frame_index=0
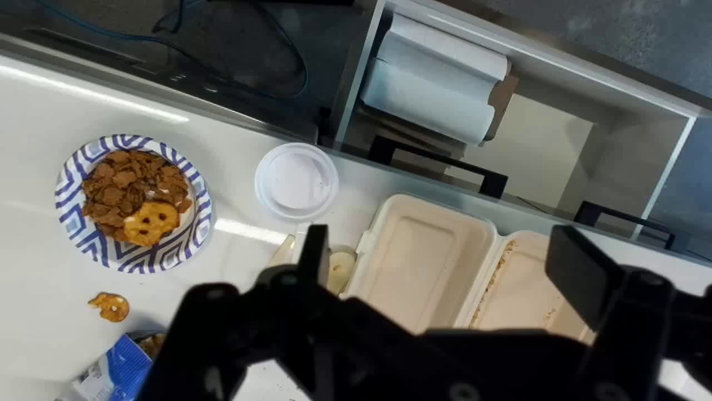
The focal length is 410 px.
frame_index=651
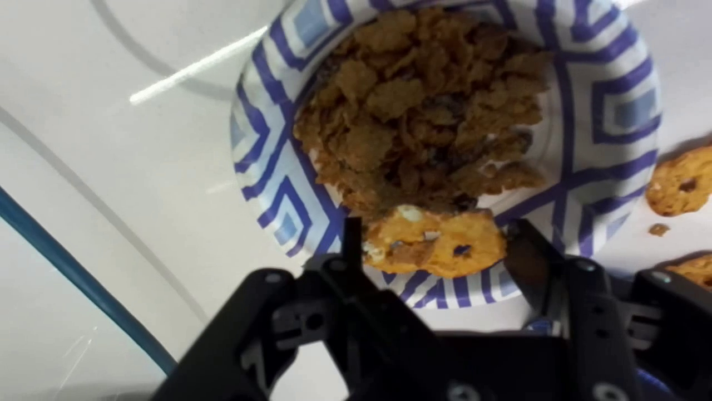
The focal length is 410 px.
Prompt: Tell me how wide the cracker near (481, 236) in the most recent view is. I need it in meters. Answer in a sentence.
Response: The cracker near (481, 236) in the most recent view is approximately 0.031 m in width.

